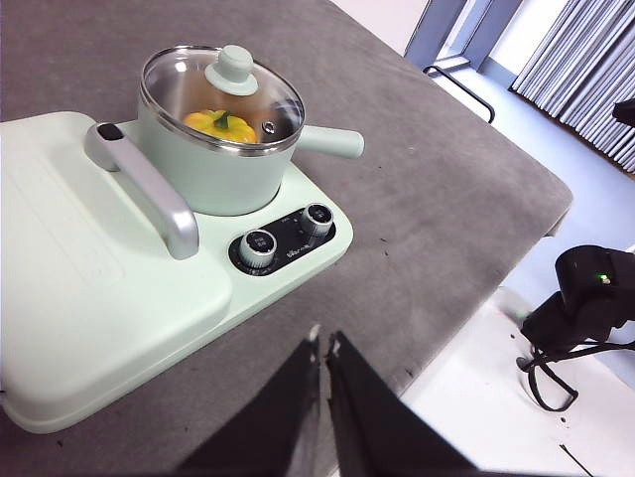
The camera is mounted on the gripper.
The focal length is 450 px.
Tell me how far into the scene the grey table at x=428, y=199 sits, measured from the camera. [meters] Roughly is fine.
0.70
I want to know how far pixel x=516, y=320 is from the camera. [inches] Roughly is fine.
23
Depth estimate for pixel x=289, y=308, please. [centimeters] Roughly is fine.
48
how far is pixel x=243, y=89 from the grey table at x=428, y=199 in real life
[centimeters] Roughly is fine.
38
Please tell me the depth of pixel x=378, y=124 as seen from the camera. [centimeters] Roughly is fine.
80
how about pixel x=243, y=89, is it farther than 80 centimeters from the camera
no
